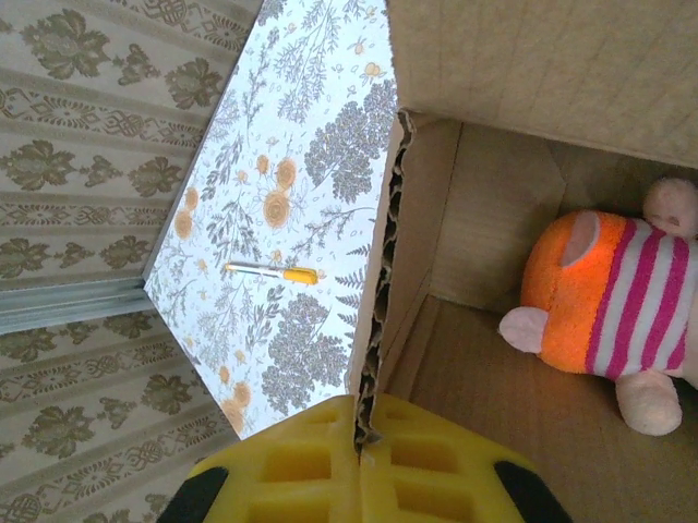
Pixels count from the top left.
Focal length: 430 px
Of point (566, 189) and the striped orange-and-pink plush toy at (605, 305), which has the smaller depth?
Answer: The striped orange-and-pink plush toy at (605, 305)
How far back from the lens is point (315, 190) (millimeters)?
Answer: Around 445 millimeters
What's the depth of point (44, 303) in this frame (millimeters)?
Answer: Around 592 millimeters
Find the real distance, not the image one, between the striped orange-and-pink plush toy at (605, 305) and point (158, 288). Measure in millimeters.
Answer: Around 609 millimeters
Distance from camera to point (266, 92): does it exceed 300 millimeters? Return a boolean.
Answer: True
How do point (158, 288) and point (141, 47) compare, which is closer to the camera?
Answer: Point (141, 47)
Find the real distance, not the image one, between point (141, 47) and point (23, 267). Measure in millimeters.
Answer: Around 331 millimeters
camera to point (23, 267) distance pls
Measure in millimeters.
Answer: Around 553 millimeters
